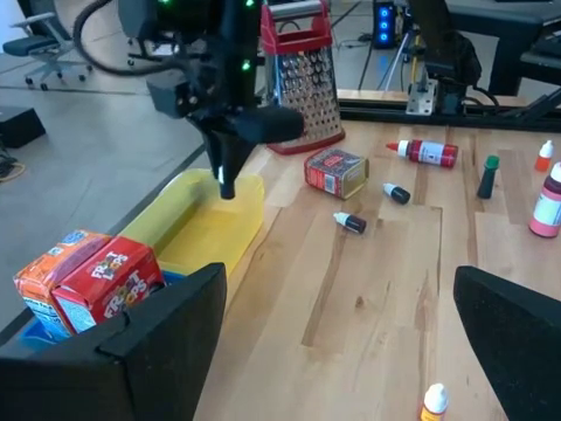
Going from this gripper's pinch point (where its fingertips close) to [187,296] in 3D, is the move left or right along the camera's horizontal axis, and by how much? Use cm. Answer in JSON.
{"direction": "left", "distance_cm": 3.8}

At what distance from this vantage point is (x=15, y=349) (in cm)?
37.0

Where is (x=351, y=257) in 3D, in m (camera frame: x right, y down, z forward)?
(0.080, 0.053, 0.421)

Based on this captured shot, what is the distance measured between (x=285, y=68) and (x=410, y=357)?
0.435m

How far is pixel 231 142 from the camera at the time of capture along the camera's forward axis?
0.380 meters

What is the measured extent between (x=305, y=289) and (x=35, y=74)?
158.68 inches

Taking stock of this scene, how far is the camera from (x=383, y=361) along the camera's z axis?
32.7 centimetres

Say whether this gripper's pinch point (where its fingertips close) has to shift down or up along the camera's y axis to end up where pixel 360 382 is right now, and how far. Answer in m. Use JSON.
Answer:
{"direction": "down", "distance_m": 0.128}

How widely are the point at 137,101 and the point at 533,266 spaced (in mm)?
2957

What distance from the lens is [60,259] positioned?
1.097 ft

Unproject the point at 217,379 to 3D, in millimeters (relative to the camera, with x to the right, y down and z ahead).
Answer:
(-55, 151, 339)

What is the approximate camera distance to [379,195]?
49.2 cm

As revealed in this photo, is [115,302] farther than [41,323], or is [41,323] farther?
[41,323]

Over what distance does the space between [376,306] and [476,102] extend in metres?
0.448

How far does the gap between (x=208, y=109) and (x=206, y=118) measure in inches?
0.41

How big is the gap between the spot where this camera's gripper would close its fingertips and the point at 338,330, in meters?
0.269

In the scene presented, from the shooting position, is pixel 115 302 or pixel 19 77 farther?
pixel 19 77

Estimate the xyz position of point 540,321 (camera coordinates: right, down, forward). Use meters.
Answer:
(0.051, 0.021, 0.069)

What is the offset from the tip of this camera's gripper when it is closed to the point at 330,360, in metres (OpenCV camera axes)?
(0.027, 0.115, 0.228)

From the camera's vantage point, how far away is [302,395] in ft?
1.040

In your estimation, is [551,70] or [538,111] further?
[551,70]

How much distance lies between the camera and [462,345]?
327 mm

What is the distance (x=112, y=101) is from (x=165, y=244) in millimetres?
2815

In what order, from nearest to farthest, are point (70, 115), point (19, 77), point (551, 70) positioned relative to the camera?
point (551, 70) → point (70, 115) → point (19, 77)

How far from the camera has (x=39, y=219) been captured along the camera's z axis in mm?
1920

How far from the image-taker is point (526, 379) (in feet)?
0.242

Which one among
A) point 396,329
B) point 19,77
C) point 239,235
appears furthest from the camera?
point 19,77
